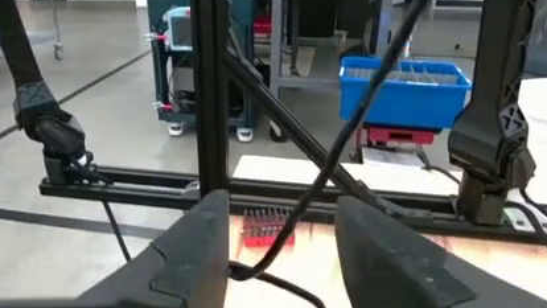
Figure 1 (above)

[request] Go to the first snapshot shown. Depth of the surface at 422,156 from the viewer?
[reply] It's roughly 210 cm from the lens.
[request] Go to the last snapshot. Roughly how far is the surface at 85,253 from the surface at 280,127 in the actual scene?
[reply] About 137 cm apart.
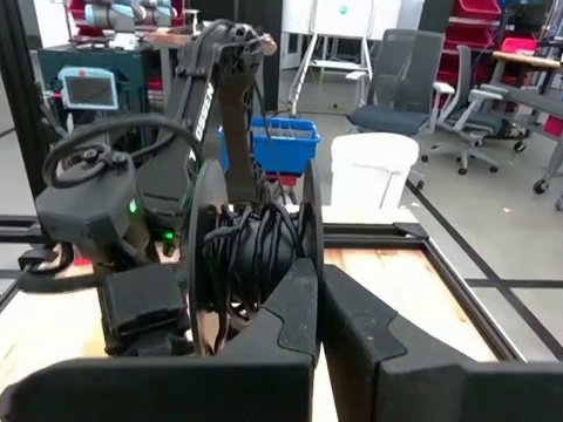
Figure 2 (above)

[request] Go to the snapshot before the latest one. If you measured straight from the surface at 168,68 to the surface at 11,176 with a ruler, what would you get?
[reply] 103 cm or so.
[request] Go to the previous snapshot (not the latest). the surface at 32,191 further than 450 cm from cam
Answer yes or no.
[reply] no
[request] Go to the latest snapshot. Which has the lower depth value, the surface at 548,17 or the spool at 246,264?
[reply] The closer one is the spool at 246,264.
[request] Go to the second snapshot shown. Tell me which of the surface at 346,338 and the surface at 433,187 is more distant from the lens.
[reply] Probably the surface at 433,187.
